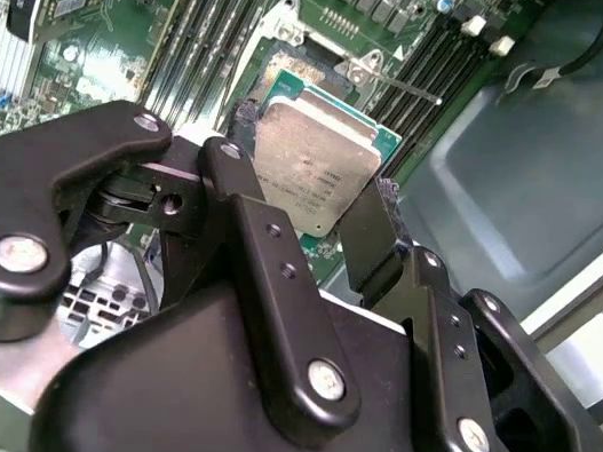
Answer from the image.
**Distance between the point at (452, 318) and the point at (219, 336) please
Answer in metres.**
0.057 m

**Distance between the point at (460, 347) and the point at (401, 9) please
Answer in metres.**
0.203 m

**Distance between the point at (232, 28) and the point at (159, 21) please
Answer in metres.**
0.040 m

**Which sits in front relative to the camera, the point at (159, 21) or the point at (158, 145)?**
the point at (158, 145)

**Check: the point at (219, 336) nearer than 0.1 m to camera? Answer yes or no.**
yes

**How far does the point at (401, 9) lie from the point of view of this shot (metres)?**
0.241 m

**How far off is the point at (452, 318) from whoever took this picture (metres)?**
0.103 m

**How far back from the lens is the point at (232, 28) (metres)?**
0.241 m

